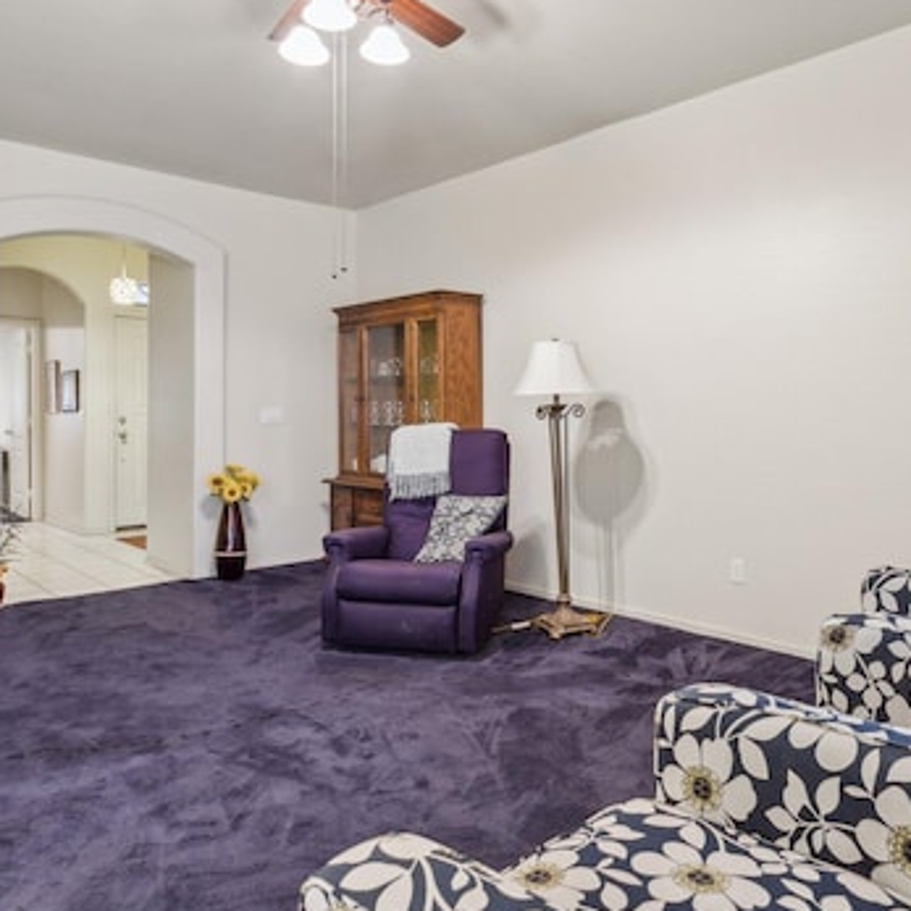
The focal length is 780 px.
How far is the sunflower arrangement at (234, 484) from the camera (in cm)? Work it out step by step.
Edge pixels: (207, 484), (260, 484)
Physical size: about 34.8 cm
Apparent size = 260 - 207 = 53 px
Depth = focal length * physical size / apparent size = 780 * 34.8 / 53 = 512.2 cm
